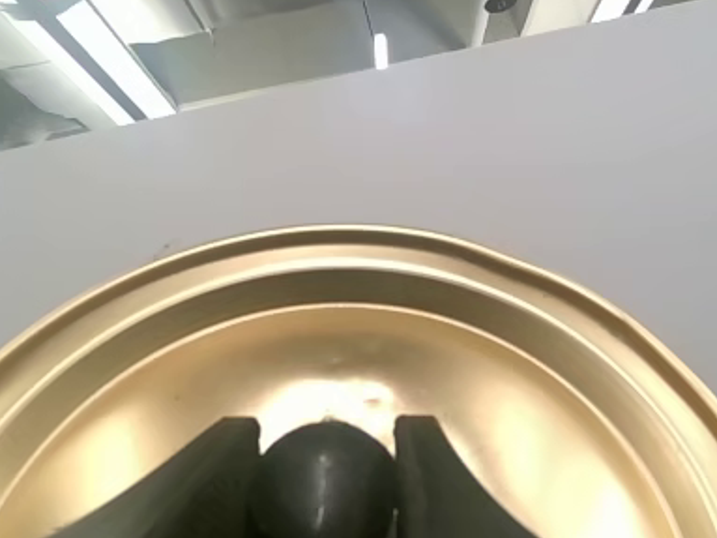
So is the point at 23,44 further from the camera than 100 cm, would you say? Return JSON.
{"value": true}
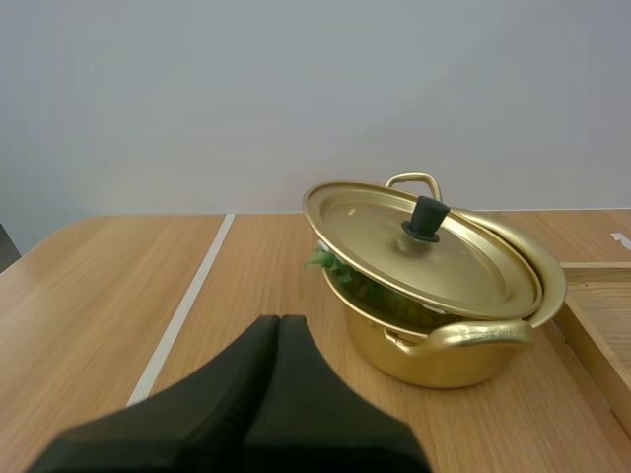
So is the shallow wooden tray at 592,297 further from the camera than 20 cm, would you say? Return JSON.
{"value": true}
